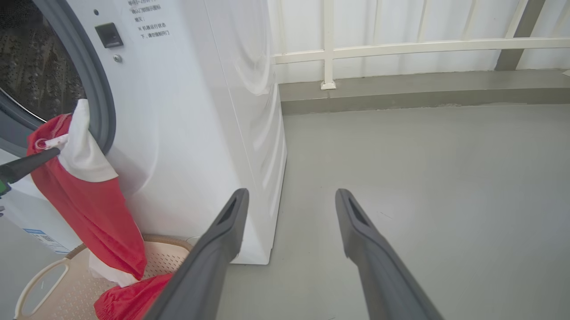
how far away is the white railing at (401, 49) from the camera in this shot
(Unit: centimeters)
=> 97.7 cm.
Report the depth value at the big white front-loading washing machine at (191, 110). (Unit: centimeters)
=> 26.3 cm.
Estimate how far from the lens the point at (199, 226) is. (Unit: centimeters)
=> 42.0 cm.
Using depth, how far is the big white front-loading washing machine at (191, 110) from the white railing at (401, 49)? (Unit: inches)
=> 42.8 in.
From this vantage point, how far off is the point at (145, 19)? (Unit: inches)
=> 8.0 in.
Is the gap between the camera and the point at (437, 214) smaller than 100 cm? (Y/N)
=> Y.
